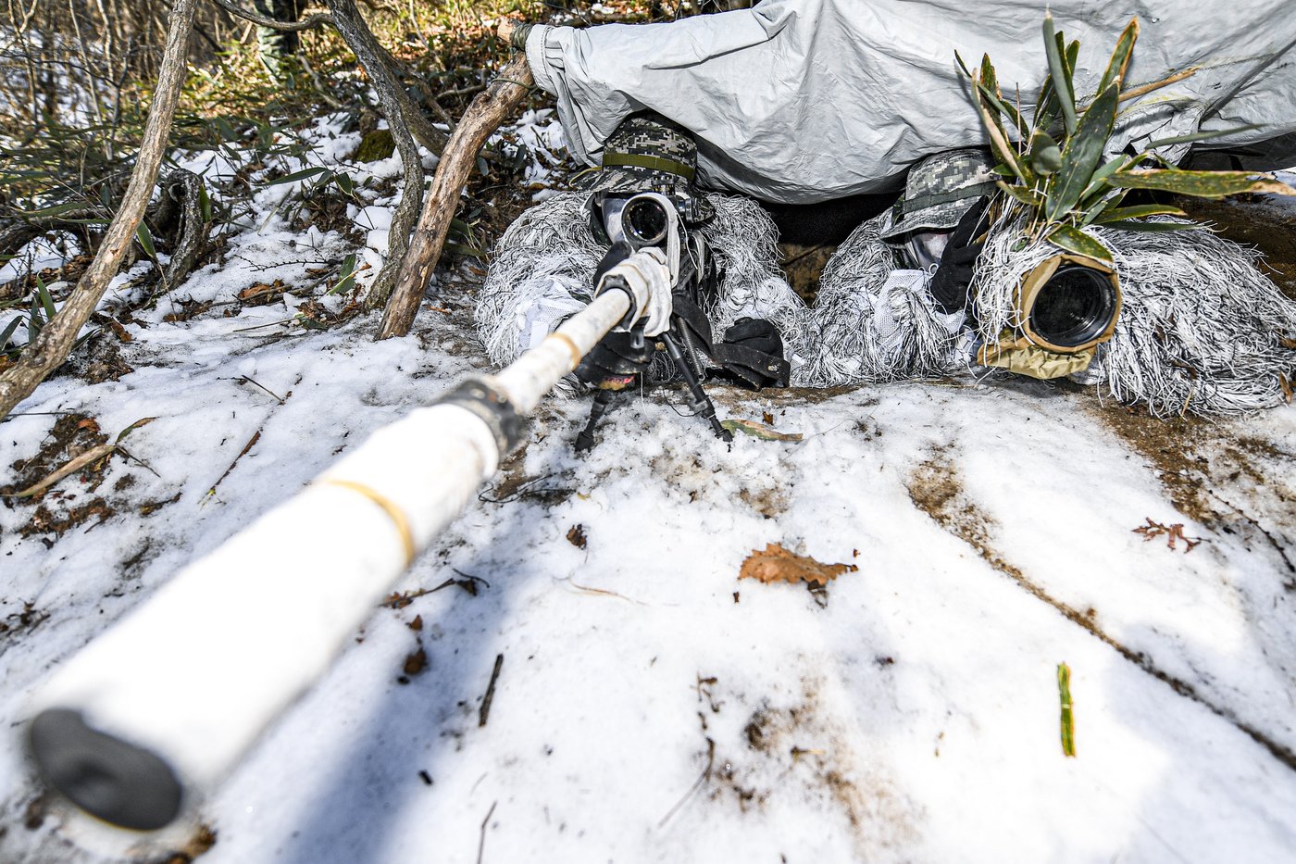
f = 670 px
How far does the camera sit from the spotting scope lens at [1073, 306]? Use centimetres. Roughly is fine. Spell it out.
Eighty-two centimetres.

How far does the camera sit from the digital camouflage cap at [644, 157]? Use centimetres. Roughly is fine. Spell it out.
One hundred one centimetres.

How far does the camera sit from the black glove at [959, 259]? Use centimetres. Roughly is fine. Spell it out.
Ninety centimetres.

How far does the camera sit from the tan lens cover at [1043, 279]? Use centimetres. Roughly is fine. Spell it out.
Seventy-nine centimetres.

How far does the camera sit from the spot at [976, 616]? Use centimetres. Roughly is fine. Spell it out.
Sixty-four centimetres.

